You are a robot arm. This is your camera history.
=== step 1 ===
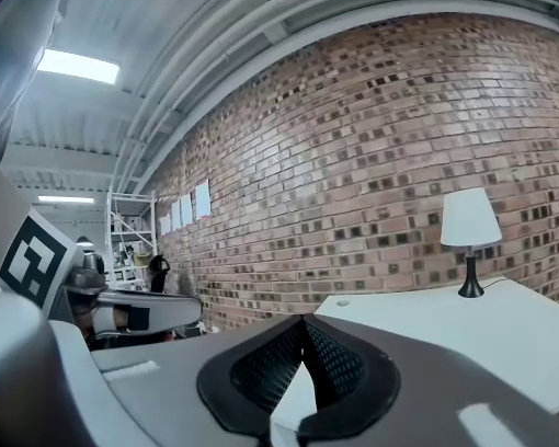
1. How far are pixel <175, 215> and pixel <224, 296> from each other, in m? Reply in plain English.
Straight line: 1.05 meters.
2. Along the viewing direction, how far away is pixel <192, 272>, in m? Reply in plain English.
Approximately 1.43 meters.
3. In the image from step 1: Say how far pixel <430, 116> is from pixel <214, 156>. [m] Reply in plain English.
Just about 1.42 meters.
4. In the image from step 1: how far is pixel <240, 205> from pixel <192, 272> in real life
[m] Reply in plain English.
Around 0.87 meters.
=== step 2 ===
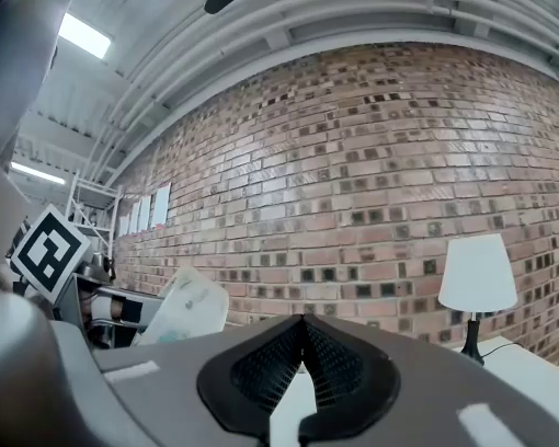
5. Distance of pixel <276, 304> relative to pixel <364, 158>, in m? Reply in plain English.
Approximately 0.62 meters.
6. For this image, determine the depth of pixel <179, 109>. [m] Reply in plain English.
Looks like 1.46 meters.
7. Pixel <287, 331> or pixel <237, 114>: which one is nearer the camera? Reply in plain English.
Pixel <287, 331>.
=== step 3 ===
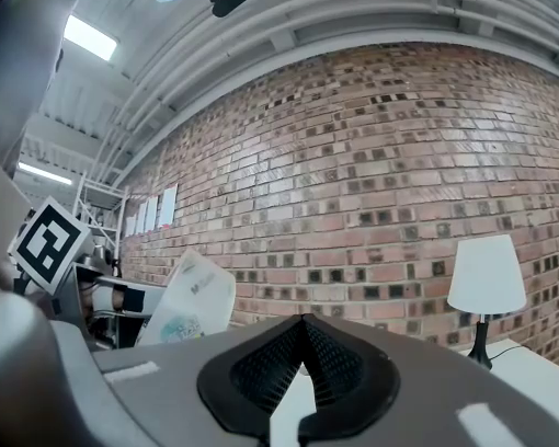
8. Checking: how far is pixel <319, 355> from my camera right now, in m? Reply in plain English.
I'd estimate 0.08 meters.
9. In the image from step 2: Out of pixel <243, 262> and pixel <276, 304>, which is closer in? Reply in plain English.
Pixel <276, 304> is in front.
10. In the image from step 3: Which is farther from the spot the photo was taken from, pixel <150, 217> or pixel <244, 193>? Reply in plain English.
I think pixel <150, 217>.
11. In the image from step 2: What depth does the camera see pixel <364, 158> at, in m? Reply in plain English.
Around 0.53 meters.
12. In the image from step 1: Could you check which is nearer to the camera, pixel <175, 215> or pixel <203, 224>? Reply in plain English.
Pixel <203, 224>, by the look of it.
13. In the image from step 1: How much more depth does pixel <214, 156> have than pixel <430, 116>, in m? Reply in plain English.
by 0.81 meters
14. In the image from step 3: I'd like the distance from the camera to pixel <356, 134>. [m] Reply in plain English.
Its depth is about 0.57 meters.
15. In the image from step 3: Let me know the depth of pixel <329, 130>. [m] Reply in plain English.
0.63 meters or so.
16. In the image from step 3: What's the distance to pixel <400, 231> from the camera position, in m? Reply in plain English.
Its depth is about 0.43 meters.
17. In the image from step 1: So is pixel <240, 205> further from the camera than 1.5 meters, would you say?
No
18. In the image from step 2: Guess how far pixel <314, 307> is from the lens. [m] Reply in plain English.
Roughly 0.50 meters from the viewpoint.
